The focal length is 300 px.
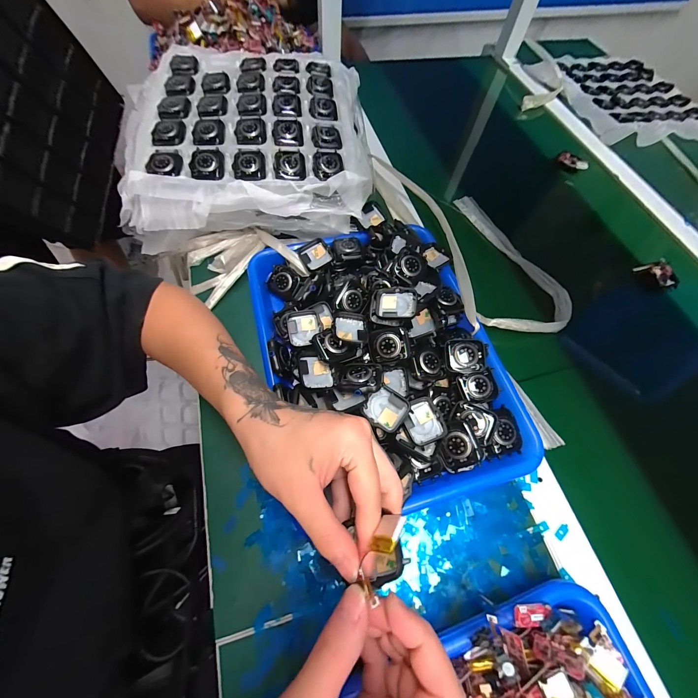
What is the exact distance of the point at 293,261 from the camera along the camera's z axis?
38.2cm

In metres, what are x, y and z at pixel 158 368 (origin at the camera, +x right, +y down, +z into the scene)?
(-0.474, 0.050, 0.743)

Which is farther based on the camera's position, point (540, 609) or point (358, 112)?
point (358, 112)

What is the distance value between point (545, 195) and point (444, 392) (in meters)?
1.020

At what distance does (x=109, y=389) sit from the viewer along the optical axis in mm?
317

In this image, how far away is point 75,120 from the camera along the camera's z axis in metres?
0.570

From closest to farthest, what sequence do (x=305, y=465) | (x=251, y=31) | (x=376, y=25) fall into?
(x=305, y=465)
(x=251, y=31)
(x=376, y=25)

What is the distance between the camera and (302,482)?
18.7 cm

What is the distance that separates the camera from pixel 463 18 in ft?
3.569

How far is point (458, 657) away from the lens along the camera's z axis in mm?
222

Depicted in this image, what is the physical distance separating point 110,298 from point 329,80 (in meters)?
0.435

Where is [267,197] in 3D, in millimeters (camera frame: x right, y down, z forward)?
(-97, -181, 356)

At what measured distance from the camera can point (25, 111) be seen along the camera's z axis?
51.0cm

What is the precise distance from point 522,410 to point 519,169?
95.9cm

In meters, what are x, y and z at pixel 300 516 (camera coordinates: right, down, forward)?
(-0.030, 0.103, 0.183)

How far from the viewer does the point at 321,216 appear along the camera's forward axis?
382 mm

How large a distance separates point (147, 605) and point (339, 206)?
483 mm

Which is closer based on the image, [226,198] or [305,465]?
[305,465]

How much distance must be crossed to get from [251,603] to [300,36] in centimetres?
87.0

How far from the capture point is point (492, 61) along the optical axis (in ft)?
2.425

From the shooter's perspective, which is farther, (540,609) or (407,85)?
(407,85)

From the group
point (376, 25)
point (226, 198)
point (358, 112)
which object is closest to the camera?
point (226, 198)

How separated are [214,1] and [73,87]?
0.307 m
